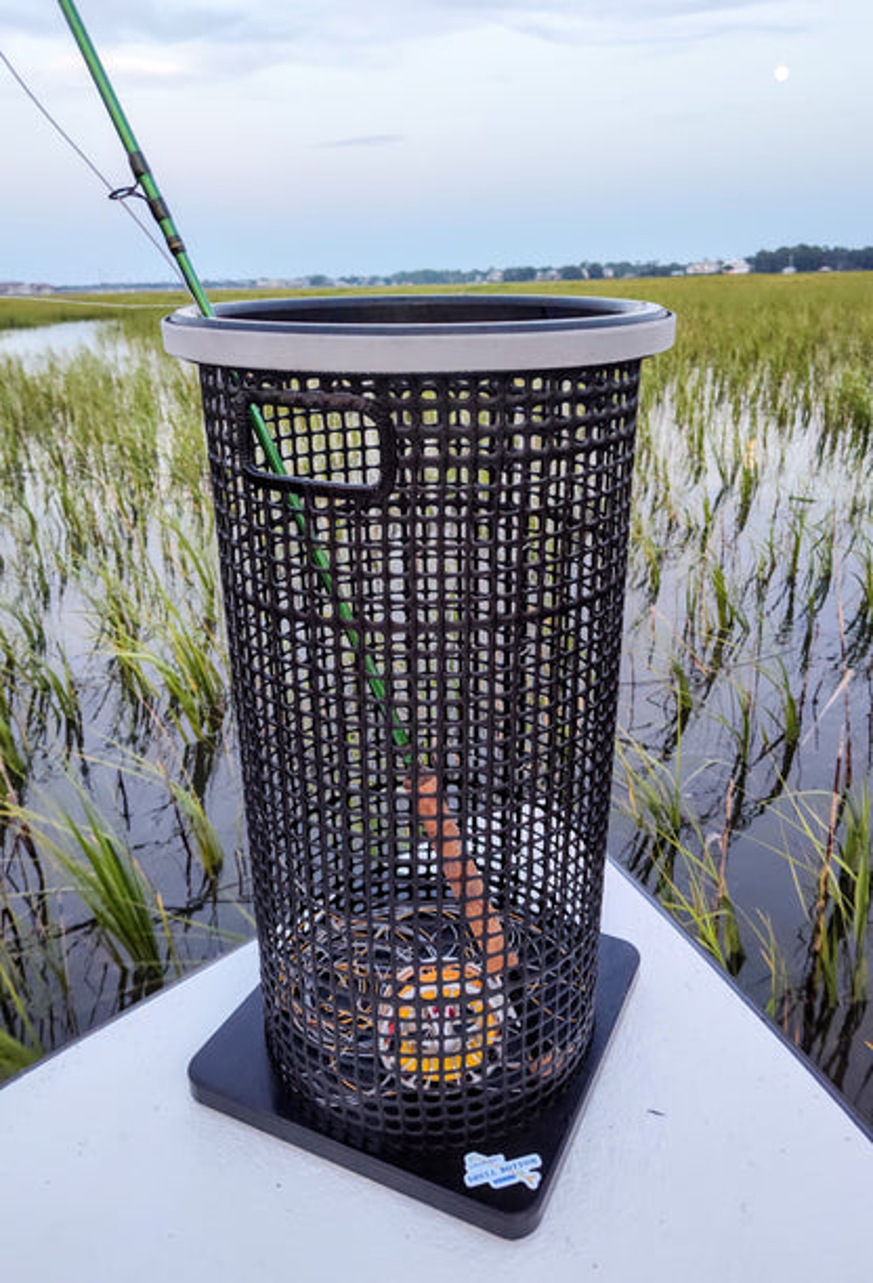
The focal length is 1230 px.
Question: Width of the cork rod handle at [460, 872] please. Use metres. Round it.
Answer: roughly 0.03 metres

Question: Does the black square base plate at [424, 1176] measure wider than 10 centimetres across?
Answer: yes

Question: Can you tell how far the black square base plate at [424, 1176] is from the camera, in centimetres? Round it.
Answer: roughly 96 centimetres

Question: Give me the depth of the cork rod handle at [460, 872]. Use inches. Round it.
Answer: roughly 39 inches

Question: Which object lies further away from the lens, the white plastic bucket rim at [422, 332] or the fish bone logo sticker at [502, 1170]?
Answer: the fish bone logo sticker

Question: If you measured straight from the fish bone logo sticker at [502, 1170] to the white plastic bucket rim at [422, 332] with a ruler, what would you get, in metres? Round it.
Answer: roughly 0.64 metres

